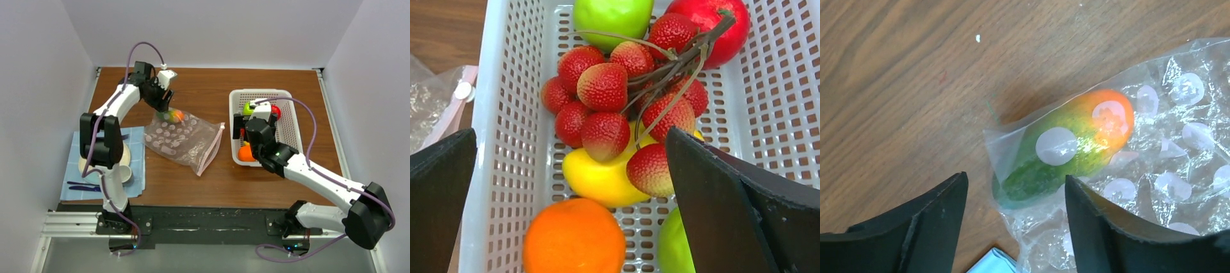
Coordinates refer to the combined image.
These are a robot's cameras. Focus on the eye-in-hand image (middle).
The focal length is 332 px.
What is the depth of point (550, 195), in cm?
29.8
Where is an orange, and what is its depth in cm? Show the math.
Position in the image: (575, 246)
Edge pixels: (523, 244), (625, 244)
Apparent size = 625 - 523 = 102 px
Physical size ≈ 7.2 cm
Depth = focal length × physical size / apparent size = 332 × 7.2 / 102 = 23.4 cm
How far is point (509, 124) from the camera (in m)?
0.251
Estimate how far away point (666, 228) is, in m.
0.259
